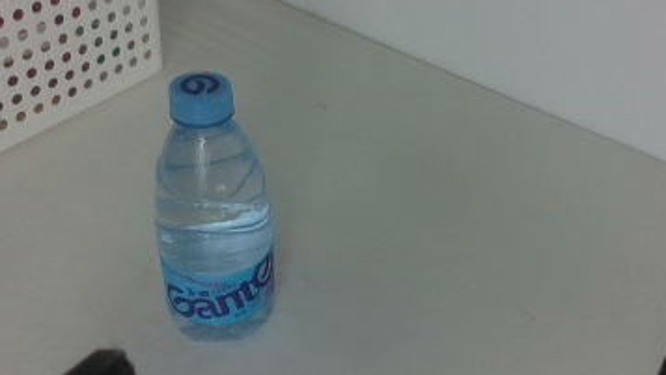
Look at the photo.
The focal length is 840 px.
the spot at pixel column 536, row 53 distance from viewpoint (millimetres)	689
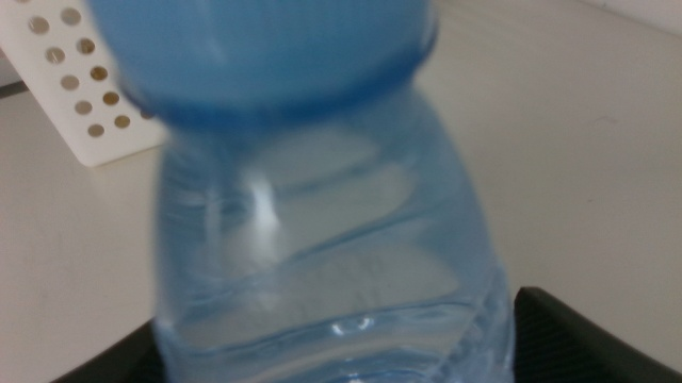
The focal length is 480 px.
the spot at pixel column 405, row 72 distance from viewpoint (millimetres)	364
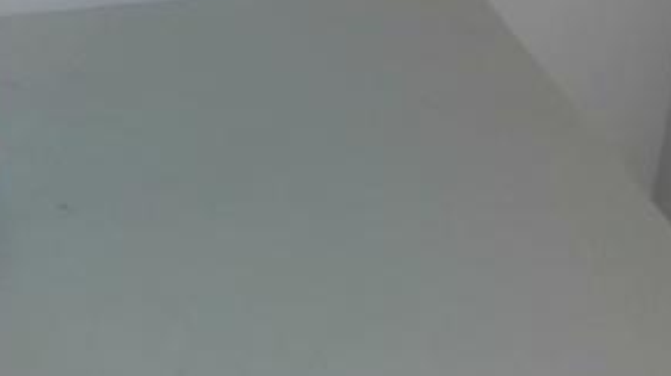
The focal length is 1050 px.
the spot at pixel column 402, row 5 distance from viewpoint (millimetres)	644
